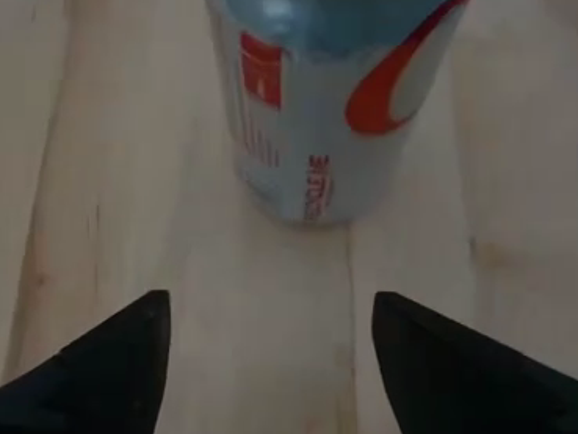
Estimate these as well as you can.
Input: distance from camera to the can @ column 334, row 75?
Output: Around 0.121m.
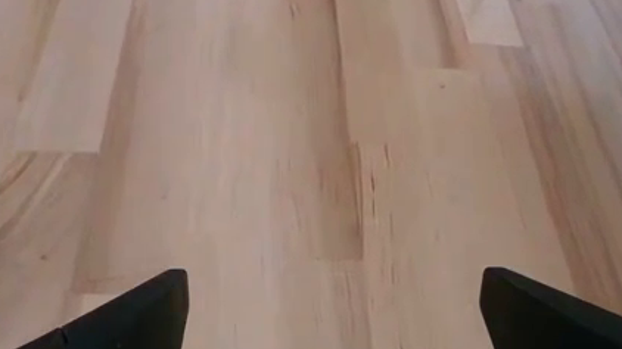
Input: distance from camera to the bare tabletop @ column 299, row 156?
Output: Around 0.270m.
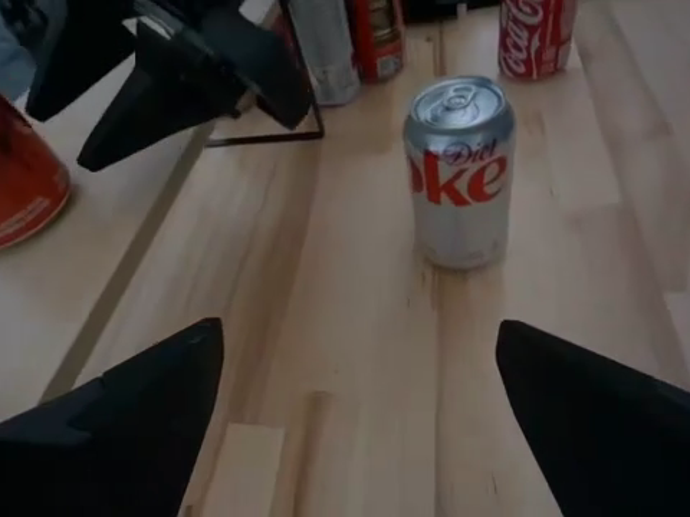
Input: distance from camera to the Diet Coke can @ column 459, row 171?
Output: Around 0.268m.
